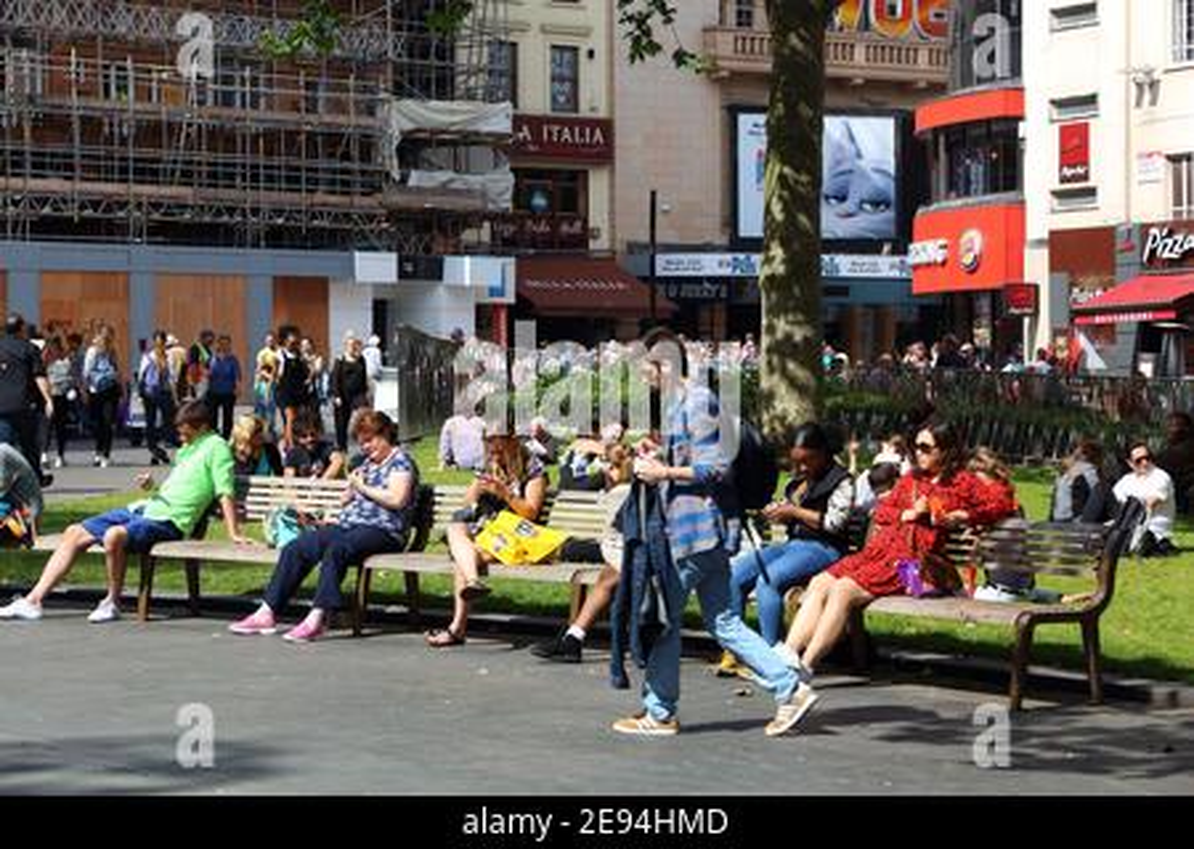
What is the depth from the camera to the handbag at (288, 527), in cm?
1681.2
